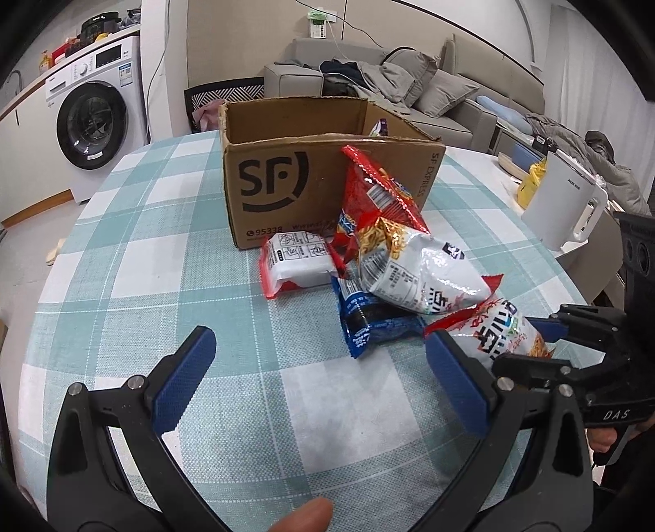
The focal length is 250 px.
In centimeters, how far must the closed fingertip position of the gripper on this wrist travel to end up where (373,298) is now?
5.9

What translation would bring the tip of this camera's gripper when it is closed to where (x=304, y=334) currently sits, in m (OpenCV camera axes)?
(-0.012, 0.024, 0.055)

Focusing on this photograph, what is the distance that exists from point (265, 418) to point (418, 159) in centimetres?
25.9

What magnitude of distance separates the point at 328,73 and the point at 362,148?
4.002 feet

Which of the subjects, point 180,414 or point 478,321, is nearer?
point 180,414

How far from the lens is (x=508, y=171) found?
800mm

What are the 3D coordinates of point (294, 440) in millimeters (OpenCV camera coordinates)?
(-16, 117, 129)

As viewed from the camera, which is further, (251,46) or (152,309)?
(251,46)

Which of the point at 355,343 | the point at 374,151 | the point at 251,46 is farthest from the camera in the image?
the point at 251,46

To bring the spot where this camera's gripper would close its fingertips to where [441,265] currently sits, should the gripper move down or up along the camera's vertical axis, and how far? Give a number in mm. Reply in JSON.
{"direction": "up", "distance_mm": 30}

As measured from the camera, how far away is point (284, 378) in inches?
6.29

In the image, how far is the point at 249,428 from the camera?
131 millimetres

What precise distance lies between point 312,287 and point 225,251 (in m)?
0.10

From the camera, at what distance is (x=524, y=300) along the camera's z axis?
21.9 centimetres

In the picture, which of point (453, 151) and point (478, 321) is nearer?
point (478, 321)

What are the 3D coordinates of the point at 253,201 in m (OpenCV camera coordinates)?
(-0.056, -0.046, 0.206)

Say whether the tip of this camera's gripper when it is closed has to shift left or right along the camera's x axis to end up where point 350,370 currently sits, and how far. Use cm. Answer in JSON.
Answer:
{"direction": "right", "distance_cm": 2.2}

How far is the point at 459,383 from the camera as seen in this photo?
0.08 meters

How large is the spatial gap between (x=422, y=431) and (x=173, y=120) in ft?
5.14

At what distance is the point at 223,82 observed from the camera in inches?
52.56

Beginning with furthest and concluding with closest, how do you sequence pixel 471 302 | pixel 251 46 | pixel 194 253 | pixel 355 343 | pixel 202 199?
pixel 251 46, pixel 202 199, pixel 194 253, pixel 355 343, pixel 471 302

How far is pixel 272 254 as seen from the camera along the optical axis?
0.667ft

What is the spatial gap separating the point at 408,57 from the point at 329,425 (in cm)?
174.1

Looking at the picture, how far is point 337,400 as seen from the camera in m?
0.15

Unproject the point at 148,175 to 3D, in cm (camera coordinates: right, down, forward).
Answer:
(-29.4, -13.9, 34.4)

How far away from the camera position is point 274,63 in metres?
1.26
